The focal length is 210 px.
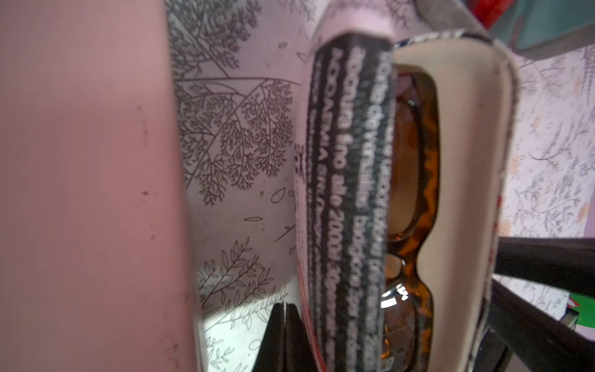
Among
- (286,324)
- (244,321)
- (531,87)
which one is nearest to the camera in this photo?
(286,324)

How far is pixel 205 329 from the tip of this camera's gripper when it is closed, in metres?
0.040

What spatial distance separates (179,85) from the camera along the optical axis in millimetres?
75

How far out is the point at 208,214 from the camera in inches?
3.44

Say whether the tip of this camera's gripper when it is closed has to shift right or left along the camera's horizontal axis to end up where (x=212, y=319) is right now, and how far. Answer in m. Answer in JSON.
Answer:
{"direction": "left", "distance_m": 0.036}

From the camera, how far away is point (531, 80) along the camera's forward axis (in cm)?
17.2

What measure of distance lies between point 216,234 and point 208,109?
4.8cm

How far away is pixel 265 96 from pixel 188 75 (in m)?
0.029

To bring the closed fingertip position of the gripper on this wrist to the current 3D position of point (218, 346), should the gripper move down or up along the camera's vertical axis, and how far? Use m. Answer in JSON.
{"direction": "down", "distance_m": 0.019}

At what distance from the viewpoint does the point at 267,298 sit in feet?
0.349

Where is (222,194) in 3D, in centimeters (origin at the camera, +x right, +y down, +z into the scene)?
(-2.9, 0.1, 8.8)

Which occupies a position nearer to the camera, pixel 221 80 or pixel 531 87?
pixel 221 80

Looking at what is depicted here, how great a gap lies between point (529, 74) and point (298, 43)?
209 mm

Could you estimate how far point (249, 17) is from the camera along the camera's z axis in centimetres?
8.0

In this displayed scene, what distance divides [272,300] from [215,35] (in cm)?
11.2

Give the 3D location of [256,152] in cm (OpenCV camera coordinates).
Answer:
(-1.5, -1.6, 9.0)

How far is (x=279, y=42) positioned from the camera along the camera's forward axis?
0.282 ft

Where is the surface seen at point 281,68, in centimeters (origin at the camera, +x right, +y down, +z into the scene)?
(-0.4, -4.9, 8.8)

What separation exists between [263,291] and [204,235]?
4.1 cm

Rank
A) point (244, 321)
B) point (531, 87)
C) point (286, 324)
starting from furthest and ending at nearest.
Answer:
point (531, 87) → point (244, 321) → point (286, 324)

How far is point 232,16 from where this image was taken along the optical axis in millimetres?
77

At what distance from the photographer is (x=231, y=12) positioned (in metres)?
0.077

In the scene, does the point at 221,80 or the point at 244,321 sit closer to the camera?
the point at 221,80

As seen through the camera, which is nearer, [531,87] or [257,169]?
[257,169]

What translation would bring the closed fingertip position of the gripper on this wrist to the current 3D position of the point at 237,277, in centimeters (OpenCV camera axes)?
(-2.5, -1.3, 0.3)

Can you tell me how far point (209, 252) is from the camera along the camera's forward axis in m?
0.091
